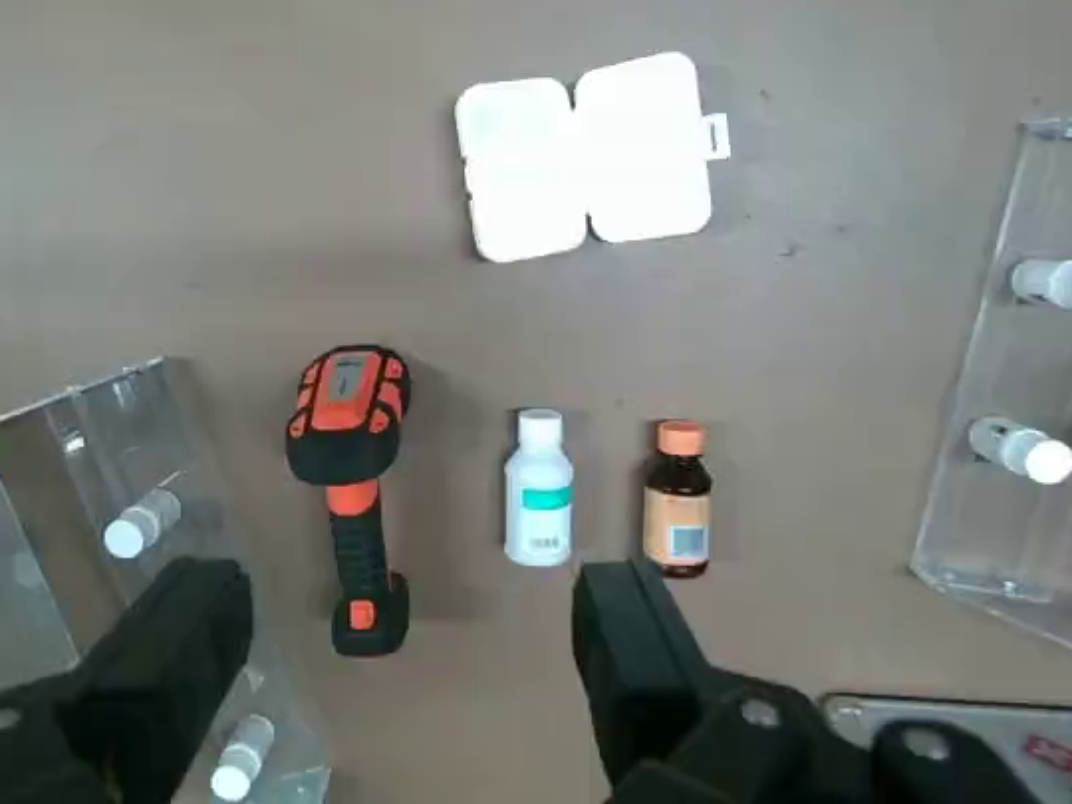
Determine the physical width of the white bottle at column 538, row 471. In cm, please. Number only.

4.3

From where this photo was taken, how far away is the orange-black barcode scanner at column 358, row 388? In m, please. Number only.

0.482

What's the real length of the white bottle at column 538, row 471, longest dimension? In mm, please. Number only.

104

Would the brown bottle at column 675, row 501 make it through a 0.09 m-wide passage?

yes

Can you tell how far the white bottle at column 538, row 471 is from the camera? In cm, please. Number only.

50.3

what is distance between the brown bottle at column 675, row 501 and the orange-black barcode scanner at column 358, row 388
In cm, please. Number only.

21.8

